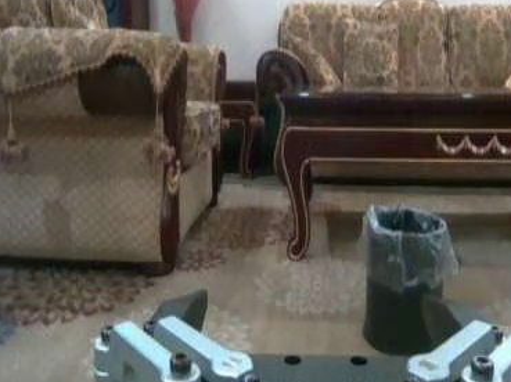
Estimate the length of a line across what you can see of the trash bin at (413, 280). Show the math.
Physical span ≈ 19.8 cm
Opposite edges: (367, 280), (443, 280)
Span in pixels = 443 - 367 = 76 px
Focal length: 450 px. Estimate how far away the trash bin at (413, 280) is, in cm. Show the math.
Depth = focal length · physical span / span in pixels = 450 · 19.8 / 76 = 117.2 cm
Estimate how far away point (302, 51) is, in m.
3.00
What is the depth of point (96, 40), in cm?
144.2
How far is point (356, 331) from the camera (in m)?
1.32
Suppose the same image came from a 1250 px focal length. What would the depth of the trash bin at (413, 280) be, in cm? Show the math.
Depth = focal length · physical span / span in pixels = 1250 · 19.8 / 76 = 325.7 cm
